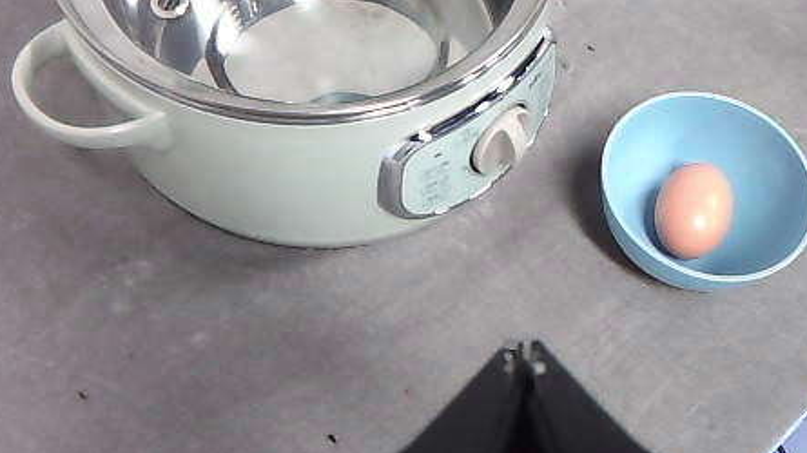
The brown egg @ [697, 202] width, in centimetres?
I'd put it at 4.2 cm.
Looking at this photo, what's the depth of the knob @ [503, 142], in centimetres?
Estimated at 39.4 cm.
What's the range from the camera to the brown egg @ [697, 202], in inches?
About 17.8 in.
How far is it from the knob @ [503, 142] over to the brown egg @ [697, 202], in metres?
approx 0.124 m
